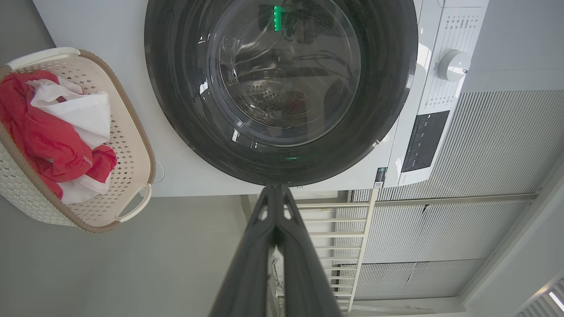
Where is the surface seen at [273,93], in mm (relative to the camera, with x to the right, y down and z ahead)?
(-21, -169, 471)

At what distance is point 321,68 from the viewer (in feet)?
1.423

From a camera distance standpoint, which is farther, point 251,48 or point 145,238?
point 145,238

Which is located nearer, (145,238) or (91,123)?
(91,123)

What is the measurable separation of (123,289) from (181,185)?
324 millimetres

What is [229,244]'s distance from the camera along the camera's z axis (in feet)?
4.655

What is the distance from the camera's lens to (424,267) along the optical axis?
2.490 metres

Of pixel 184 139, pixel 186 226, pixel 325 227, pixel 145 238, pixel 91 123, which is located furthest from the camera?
pixel 325 227

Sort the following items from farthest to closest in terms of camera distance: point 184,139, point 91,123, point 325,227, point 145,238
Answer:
1. point 325,227
2. point 145,238
3. point 184,139
4. point 91,123

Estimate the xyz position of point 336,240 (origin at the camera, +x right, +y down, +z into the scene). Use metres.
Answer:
(0.531, 0.705, 2.156)

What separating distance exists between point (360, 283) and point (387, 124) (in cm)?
292.8

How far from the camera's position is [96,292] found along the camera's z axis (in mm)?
490

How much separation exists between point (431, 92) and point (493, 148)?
161.5 centimetres

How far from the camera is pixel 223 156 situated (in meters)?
0.490

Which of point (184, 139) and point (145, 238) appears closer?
point (184, 139)

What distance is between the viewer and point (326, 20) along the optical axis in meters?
0.386

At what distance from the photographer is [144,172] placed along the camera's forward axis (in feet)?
1.669

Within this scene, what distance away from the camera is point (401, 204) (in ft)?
6.204

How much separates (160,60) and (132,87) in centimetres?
11.2

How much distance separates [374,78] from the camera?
1.315ft

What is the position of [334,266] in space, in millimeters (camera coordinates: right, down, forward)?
(579, 1085, 2428)

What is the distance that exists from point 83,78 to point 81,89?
0.083 ft

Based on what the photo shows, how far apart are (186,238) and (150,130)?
1.875ft
